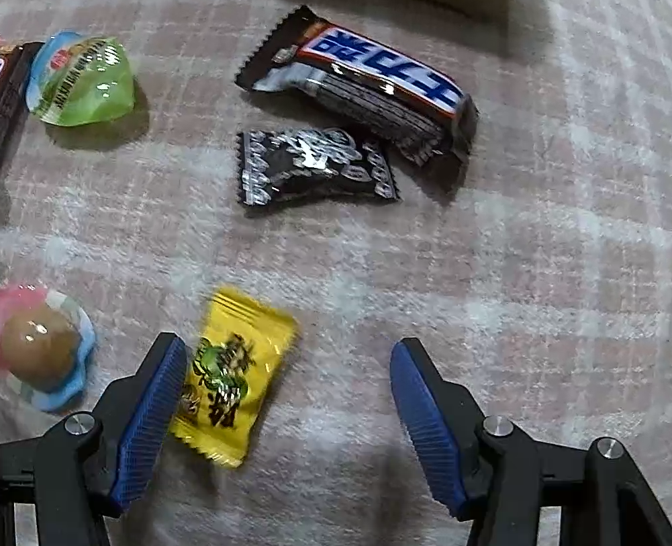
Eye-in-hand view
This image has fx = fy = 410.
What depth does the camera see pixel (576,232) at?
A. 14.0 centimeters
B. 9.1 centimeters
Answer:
A.
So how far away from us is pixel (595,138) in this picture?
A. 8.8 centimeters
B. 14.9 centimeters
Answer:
B.
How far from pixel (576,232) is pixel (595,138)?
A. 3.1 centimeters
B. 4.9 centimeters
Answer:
B.
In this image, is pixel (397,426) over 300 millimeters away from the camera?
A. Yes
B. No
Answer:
B.
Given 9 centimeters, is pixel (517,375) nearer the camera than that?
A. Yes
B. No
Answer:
B.
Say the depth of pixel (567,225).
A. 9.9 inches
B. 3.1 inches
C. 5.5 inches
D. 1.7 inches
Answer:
C.
